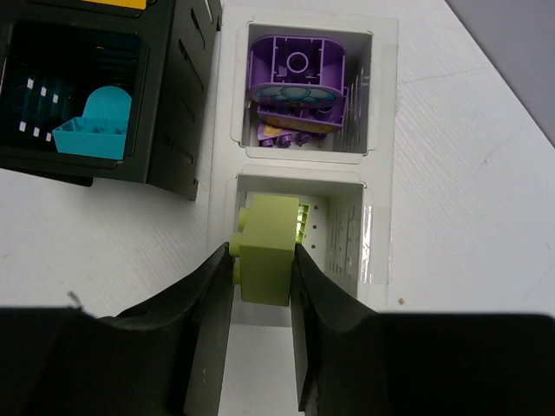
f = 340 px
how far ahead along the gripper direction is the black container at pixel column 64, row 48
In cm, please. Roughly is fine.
14 centimeters
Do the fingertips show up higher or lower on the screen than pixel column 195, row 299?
higher
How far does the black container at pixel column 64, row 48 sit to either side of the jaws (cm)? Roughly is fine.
left 14 centimeters
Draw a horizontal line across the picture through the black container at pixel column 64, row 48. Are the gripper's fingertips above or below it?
below
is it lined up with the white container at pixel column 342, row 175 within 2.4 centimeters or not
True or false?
false
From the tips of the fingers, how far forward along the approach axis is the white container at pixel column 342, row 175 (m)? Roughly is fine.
0.06 meters
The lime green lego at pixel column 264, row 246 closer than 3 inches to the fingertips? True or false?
true
